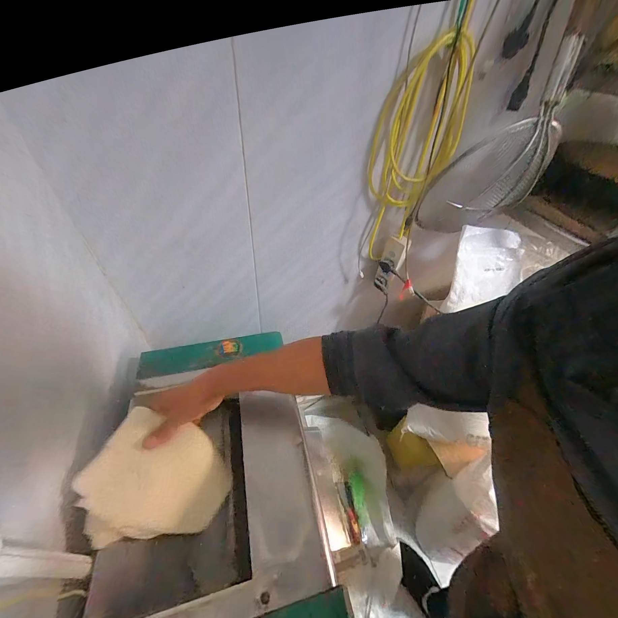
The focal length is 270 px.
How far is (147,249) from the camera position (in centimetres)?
55.8

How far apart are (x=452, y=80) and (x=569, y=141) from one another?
446mm

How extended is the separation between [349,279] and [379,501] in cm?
96.0

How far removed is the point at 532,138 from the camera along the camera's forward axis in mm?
487

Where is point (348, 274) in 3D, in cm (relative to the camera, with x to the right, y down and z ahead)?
(11.5, -10.1, 77.4)

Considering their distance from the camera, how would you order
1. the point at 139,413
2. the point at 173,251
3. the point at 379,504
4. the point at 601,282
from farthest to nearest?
the point at 379,504 > the point at 173,251 > the point at 139,413 > the point at 601,282

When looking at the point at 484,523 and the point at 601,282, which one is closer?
the point at 601,282

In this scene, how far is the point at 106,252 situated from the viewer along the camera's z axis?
0.530 metres

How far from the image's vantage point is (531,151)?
0.502m

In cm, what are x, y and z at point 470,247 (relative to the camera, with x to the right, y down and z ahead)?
(38.3, -14.6, 63.0)

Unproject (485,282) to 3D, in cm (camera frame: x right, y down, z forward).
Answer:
(43.3, -6.6, 65.1)

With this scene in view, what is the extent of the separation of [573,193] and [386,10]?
67.5cm

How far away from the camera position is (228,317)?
781 millimetres

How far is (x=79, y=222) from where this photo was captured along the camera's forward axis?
0.478m

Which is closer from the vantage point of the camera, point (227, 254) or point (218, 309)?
point (227, 254)

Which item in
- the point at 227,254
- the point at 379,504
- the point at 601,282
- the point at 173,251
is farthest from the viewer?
the point at 379,504

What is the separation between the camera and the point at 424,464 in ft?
3.752

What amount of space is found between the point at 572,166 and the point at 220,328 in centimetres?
105.0

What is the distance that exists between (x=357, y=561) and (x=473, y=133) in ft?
4.633

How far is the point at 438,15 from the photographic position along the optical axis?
0.437 m

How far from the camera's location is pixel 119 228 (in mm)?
508

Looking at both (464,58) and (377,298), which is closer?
(464,58)

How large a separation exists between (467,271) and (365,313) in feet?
1.212
